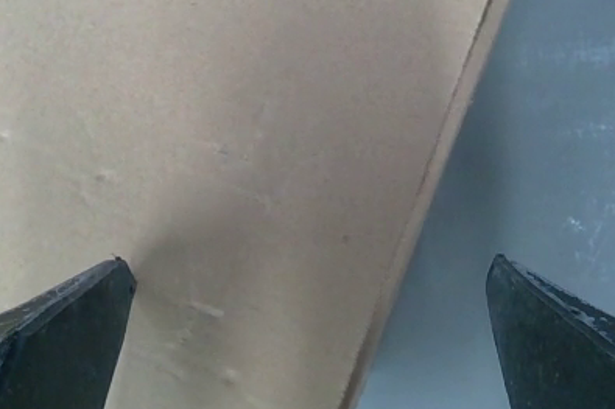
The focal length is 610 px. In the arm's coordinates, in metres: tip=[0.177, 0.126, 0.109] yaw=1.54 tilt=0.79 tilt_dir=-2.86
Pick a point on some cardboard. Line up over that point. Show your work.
Cardboard: at (179, 42)
Spot straight below the gripper: (308, 271)
Error right in the image ~ -0.038 m
Error up in the image ~ 0.056 m
Image right, in the arm's axes = (cos(yaw), sin(yaw)) = (cos(1.54), sin(1.54)) = (0.031, 1.000)
Image up, in the arm's axes = (-sin(yaw), cos(yaw)) = (-1.000, 0.031)
Move = error right * image right + error up * image up = -0.038 * (0.031, 1.000) + 0.056 * (-1.000, 0.031) = (-0.057, -0.036) m
Target = tip + move = (0.177, 0.126) + (-0.057, -0.036) = (0.120, 0.090) m
Distance to move = sqrt((-0.057)**2 + (-0.036)**2) = 0.067 m
Lined up to begin with (within 0.02 m)? 0.067 >= 0.02, so no
